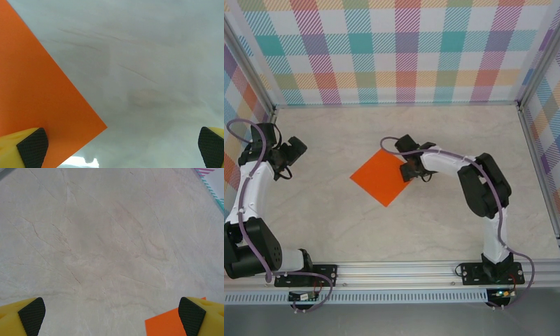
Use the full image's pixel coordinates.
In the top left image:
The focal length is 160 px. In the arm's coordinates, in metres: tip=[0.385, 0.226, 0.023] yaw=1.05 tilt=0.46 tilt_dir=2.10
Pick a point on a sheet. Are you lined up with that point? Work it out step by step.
Sheet: pixel (28, 87)
Going straight down, the gripper lands at: (118, 128)
Gap right in the picture: about -0.051 m
Gap up in the picture: about 0.029 m
Picture right, in the arm's axes = (cos(yaw), sin(yaw)) = (cos(1.05), sin(1.05)) = (0.498, 0.867)
Picture up, in the arm's axes = (-sin(yaw), cos(yaw)) = (-0.867, 0.498)
Move = gap right * picture right + gap up * picture up = -0.051 * (0.498, 0.867) + 0.029 * (-0.867, 0.498) = (-0.051, -0.030) m
New position = tip + move = (0.385, 0.226) + (-0.051, -0.030) = (0.334, 0.196) m
Length of the move = sqrt((-0.051)^2 + (-0.030)^2) = 0.059 m
Lined up (within 0.02 m)? 0.059 >= 0.02, so no
